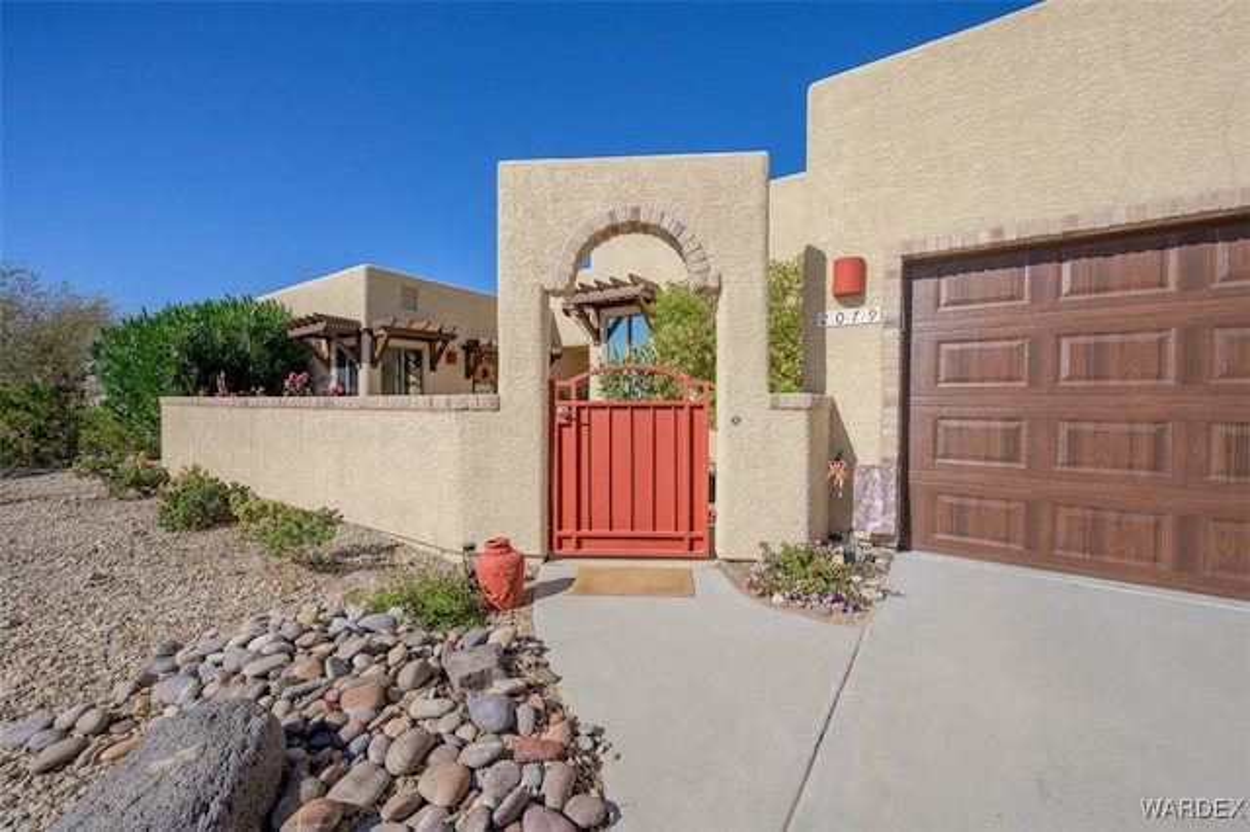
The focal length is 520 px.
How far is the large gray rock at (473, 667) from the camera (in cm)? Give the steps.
Edges: (443, 667), (503, 667)
Actual span ~ 35.9 cm
Span in pixels = 503 - 443 = 60 px
Distance from the camera = focal length * actual span / span in pixels = 520 * 35.9 / 60 = 311.1 cm
